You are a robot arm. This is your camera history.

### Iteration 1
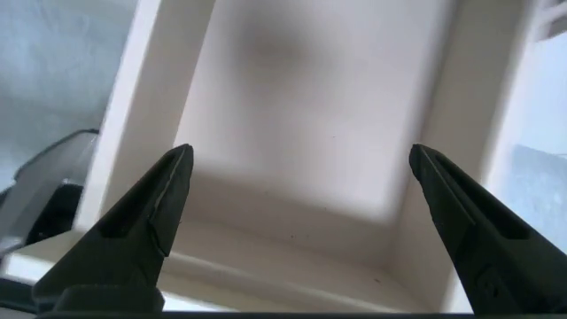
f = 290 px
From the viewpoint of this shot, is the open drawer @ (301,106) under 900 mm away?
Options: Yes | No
Yes
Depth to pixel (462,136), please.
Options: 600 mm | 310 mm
310 mm
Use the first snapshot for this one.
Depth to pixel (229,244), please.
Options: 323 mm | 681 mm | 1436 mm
323 mm

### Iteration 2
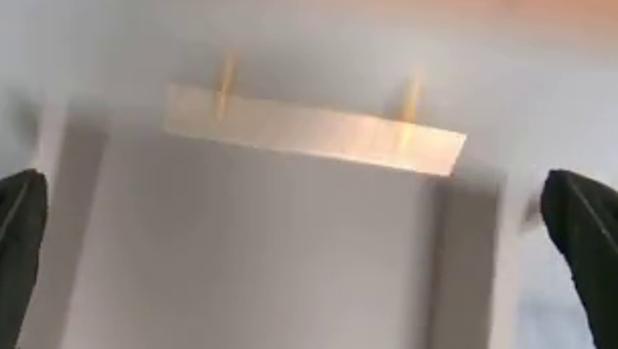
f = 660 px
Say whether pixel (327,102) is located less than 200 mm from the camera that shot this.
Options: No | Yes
No
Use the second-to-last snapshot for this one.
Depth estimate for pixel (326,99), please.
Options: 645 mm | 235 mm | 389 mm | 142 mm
389 mm

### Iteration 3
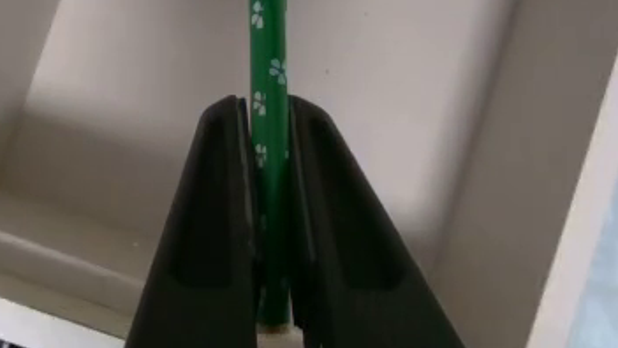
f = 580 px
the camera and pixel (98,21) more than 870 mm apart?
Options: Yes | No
No
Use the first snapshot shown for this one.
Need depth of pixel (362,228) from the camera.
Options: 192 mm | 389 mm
389 mm

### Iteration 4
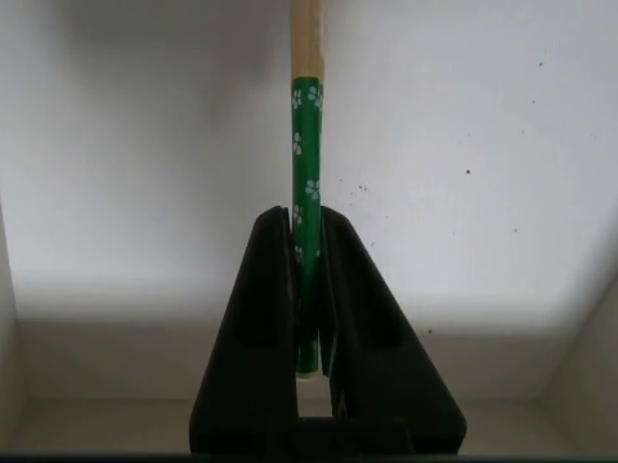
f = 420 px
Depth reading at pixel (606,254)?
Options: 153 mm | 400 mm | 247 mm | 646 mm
247 mm
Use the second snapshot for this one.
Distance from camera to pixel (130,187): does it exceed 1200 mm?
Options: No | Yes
No
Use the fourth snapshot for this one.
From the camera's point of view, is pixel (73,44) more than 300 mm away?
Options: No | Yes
No
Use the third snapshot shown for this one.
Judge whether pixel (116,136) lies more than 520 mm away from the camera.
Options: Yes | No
No
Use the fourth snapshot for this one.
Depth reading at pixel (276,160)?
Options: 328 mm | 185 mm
185 mm
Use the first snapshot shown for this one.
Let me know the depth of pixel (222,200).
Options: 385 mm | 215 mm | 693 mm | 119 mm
385 mm
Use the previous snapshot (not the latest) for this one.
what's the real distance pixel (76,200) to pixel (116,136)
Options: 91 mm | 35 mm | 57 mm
57 mm
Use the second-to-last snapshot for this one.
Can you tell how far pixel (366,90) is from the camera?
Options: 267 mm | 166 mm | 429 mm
429 mm
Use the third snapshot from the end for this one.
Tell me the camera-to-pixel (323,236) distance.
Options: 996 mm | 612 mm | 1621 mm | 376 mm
612 mm
